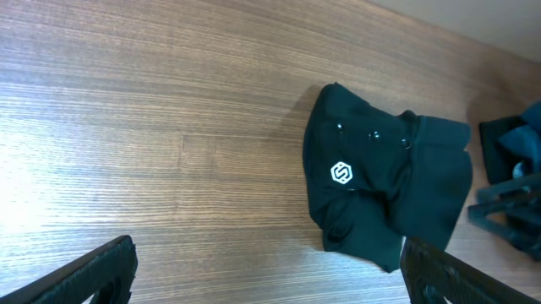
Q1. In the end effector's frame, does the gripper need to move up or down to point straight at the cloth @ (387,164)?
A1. In the gripper's own frame, the vertical direction toward the cloth @ (387,164) is down.

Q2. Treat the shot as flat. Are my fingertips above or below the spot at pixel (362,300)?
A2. In the shot, the fingertips are above the spot at pixel (362,300).

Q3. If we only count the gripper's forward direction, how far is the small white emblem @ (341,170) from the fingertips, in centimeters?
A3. The small white emblem @ (341,170) is 20.3cm ahead.

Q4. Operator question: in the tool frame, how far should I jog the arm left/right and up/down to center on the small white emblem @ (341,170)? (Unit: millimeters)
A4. The gripper should go 80mm to the right and 84mm down.

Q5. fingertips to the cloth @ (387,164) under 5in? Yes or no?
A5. No

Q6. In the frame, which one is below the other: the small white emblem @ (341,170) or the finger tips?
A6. In the frame, the finger tips are below the small white emblem @ (341,170).

